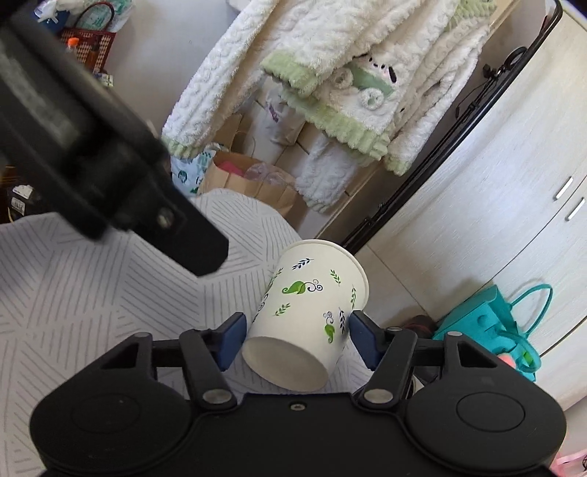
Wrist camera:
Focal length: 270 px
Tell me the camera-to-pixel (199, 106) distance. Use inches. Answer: 23
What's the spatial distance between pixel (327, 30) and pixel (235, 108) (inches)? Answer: 16
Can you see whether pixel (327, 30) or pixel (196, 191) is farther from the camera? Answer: pixel (196, 191)
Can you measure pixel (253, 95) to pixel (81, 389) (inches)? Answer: 51
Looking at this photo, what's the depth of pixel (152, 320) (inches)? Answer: 6
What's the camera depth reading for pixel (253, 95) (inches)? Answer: 42
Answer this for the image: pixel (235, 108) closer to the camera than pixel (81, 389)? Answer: No
